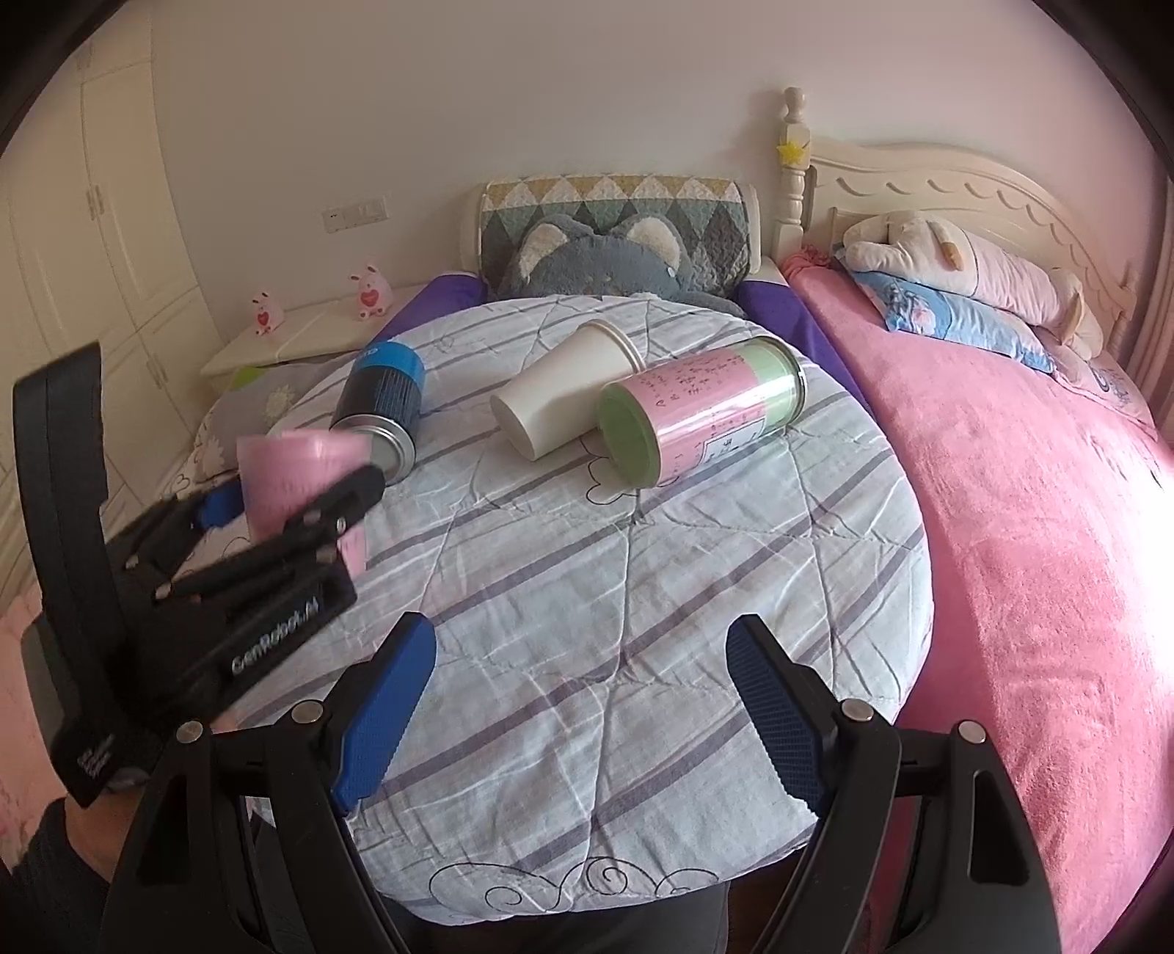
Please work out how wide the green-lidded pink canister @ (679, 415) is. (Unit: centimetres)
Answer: about 6 cm
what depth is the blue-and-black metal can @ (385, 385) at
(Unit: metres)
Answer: about 0.29 m
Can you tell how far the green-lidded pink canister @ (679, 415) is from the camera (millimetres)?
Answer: about 243 mm
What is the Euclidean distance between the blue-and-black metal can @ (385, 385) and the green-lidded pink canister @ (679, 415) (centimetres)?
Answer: about 20 cm
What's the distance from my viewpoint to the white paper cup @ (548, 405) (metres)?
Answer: about 0.28 m
